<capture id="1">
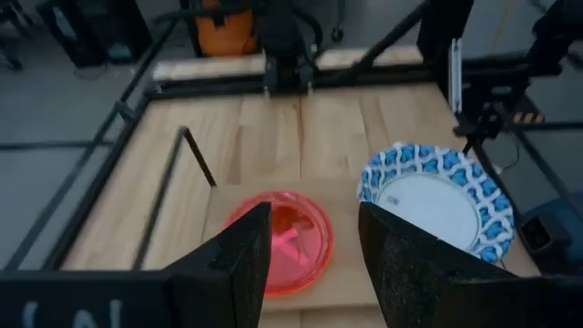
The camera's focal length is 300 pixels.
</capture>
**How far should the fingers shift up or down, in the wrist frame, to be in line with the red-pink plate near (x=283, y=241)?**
Down 185 millimeters.

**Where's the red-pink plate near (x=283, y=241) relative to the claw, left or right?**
Left.

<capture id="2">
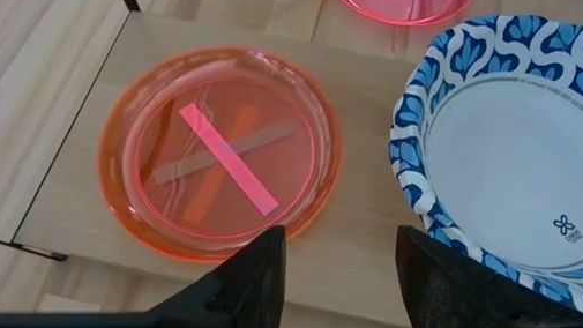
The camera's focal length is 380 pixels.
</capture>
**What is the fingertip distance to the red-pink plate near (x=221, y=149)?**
About 166 millimeters.

